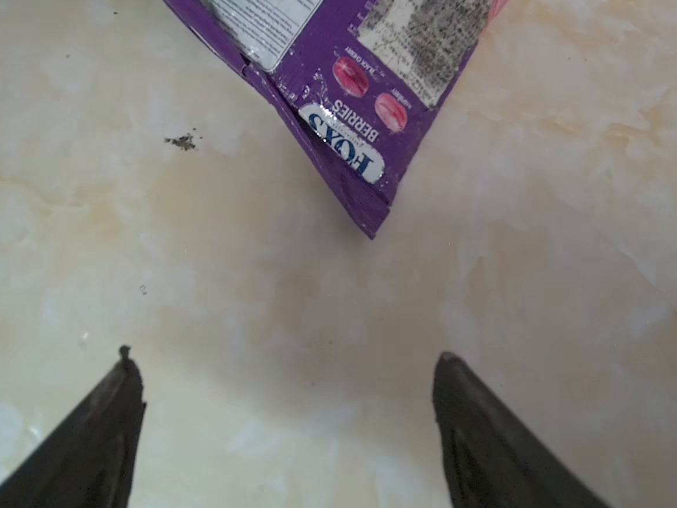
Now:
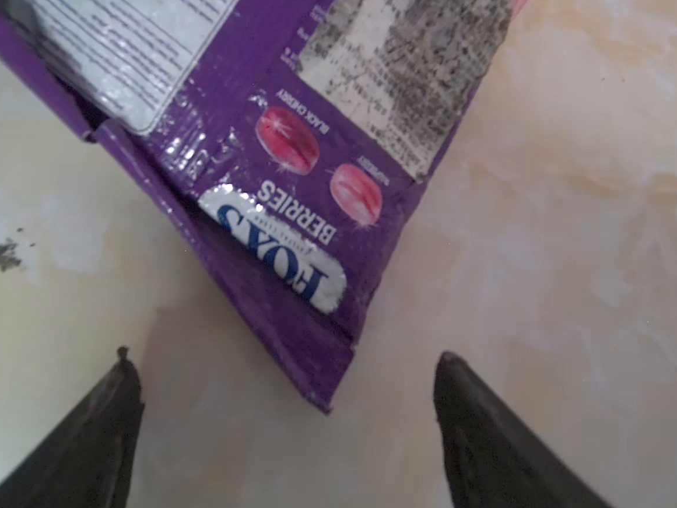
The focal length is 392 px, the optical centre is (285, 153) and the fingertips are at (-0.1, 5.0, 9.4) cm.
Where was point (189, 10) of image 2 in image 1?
[298, 3]
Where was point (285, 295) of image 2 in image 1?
[346, 170]
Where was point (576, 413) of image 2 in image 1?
[544, 276]
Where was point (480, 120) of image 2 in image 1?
[476, 81]
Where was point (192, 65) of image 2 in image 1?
[299, 32]
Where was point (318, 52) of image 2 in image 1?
[369, 26]
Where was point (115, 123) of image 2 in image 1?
[255, 65]
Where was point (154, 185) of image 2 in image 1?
[277, 99]
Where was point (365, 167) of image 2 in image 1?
[396, 96]
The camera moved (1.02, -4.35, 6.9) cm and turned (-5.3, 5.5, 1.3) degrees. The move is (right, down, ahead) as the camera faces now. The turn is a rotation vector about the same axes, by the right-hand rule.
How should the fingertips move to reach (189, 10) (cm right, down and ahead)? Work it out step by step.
In image 1: (298, 3)
Lens distortion: small
Without the rotation = (298, 3) rotated by (5.3, -5.5, -1.3) degrees = (256, -40)
Shift in x = 256 - 189 = 67 px
Pixels from centre = 256 - 285 = -29 px
Depth = (focal length * move right - pixels from centre * move ahead) / shift = (392 * 1.02 - (-29) * 6.9) / 67 = (399.84 - (-200.1)) / 67 = 599.94 / 67 = 9.0 cm
Right of the camera: about -2.2 cm
Down from the camera: about -3.1 cm
From the fingertips = (right, down, depth) - fingertips = (-2.2, -3.1, 9.0) - (-0.1, 5.0, 9.4) = (-2.1, -8.1, -0.4) cm
Would closing now pinch that exact spot? no
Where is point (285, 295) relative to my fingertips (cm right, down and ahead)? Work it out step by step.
In image 1: (346, 170)
Lens distortion: small
Without the rotation = (346, 170) rotated by (5.3, -5.5, -1.3) degrees = (308, 133)
Shift in y = 133 - 295 = -162 px
Pixels from centre = 133 - 153 = -20 px
Depth = (focal length * move down - pixels from centre * move ahead) / shift = (392 * (-4.35) - (-20) * 6.9) / (-162) = (-1705.2 - (-138)) / (-162) = -1567.2 / (-162) = 9.7 cm
Right of the camera: about 0.0 cm
Down from the camera: about 3.3 cm
From the fingertips = (right, down, depth) - fingertips = (0.0, 3.3, 9.7) - (-0.1, 5.0, 9.4) = (0.1, -1.7, 0.3) cm
Would closing now pinch that exact spot? maybe
